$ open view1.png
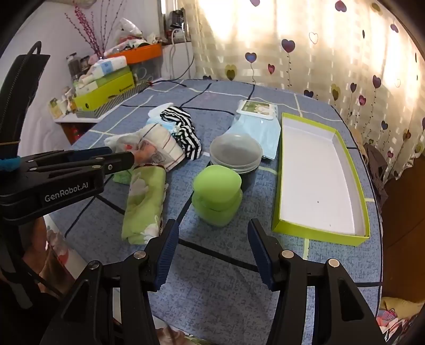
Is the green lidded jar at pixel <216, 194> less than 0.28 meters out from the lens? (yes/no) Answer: yes
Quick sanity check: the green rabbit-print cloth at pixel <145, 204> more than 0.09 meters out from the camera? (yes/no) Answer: yes
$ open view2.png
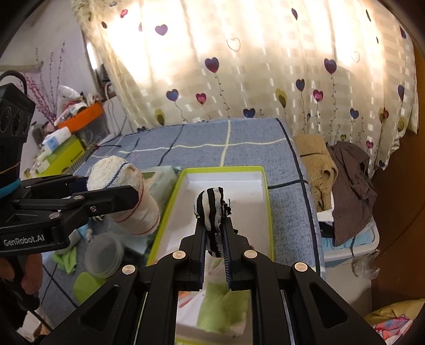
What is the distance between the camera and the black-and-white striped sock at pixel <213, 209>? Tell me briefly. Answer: Somewhere near 0.116 meters.
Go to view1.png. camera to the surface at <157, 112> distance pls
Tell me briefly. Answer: The depth is 0.341 meters.
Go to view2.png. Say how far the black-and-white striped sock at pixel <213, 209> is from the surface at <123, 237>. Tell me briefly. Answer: Approximately 0.178 meters.
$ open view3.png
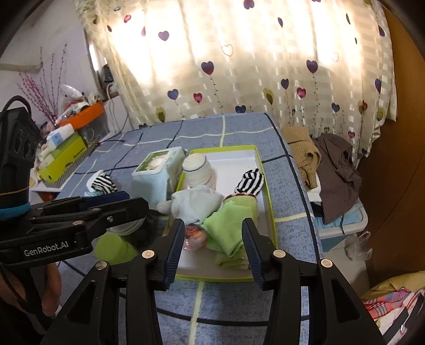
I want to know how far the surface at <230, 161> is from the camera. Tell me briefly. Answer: It's about 0.378 meters away.
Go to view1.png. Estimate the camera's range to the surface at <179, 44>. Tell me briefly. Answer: Roughly 0.608 meters.
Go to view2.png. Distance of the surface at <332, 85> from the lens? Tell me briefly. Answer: Somewhere near 0.432 meters.
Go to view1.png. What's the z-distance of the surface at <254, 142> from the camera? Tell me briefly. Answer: Its depth is about 0.217 meters.
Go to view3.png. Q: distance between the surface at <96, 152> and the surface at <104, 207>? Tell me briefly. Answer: Approximately 0.677 meters.
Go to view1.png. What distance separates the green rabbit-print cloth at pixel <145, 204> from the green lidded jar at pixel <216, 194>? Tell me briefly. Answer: roughly 0.091 meters
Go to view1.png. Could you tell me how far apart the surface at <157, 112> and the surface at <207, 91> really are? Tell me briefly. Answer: It comes to 0.250 meters.
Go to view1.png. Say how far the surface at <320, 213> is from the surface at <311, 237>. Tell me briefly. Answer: Roughly 0.047 meters.
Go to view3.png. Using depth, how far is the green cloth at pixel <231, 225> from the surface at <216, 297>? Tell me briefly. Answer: Somewhere around 0.099 meters.
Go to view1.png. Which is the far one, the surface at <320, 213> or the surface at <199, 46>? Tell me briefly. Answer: The surface at <199, 46> is the farther one.
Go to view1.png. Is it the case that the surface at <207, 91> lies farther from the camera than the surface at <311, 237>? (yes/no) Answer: yes
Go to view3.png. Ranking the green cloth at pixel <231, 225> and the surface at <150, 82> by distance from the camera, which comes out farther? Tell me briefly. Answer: The surface at <150, 82> is farther.
